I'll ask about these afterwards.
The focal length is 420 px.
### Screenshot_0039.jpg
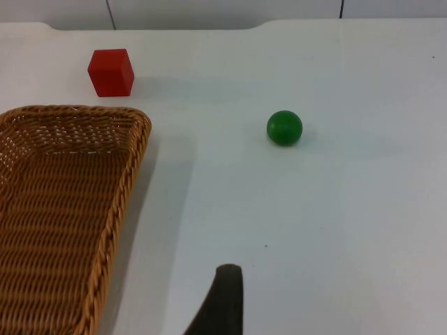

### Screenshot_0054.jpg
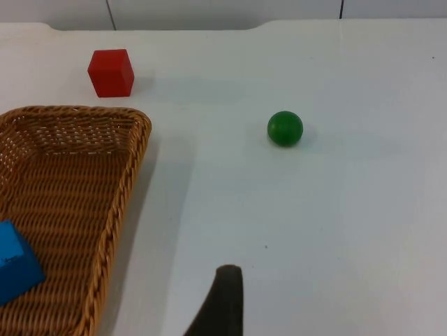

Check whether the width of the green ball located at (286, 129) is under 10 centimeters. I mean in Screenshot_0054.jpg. yes
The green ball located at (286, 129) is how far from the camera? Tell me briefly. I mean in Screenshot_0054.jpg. The depth is 51.4 centimeters.
